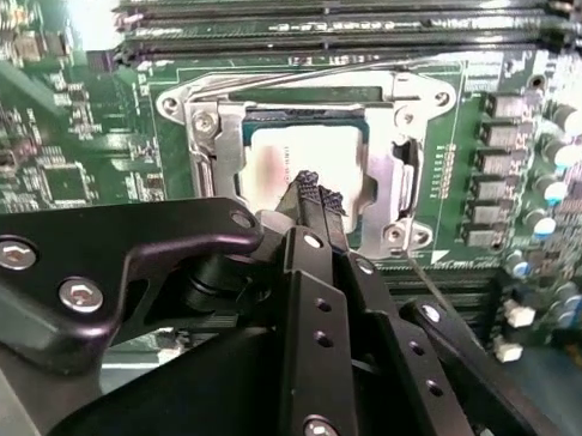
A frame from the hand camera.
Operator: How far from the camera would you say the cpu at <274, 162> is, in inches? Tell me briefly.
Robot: The cpu at <274, 162> has a depth from the camera of 6.7in.
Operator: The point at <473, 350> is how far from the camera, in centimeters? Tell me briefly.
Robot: In camera coordinates, the point at <473, 350> has a depth of 11.1cm.
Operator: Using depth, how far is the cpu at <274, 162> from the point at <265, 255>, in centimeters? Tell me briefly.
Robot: The real-world distance between the cpu at <274, 162> and the point at <265, 255> is approximately 6.1cm.
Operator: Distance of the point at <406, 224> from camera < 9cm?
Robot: No
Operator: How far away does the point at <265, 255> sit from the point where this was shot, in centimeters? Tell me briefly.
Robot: Along the camera's viewing axis, the point at <265, 255> is 11.5cm out.
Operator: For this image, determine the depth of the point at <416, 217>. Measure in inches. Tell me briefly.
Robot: Measured from the camera, the point at <416, 217> is 7.5in away.
